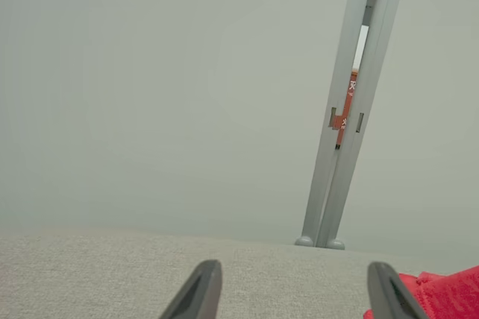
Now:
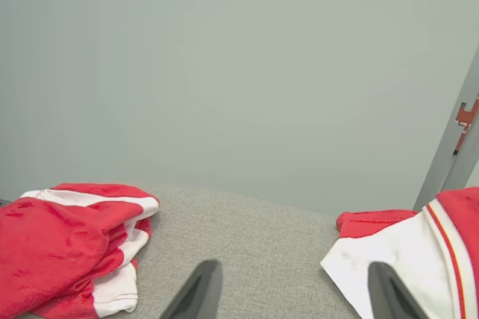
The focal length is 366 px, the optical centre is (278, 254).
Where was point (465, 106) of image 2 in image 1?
[335, 110]
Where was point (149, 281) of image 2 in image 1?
out of view
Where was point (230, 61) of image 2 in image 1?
[87, 82]
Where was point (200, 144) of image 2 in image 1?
[69, 173]
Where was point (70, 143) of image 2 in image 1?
out of view
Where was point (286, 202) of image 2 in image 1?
[177, 223]
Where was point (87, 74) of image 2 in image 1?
out of view
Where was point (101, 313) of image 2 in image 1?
out of view
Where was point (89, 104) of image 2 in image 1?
out of view
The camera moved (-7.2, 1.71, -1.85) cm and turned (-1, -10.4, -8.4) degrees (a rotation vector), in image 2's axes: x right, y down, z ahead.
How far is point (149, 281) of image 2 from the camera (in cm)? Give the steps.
Same point in image 1: out of view, so can't triangulate
Depth by eye ≈ 28.6 cm
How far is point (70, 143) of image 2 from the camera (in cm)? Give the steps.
Same point in image 1: out of view, so can't triangulate
Depth by eye ≈ 76.7 cm
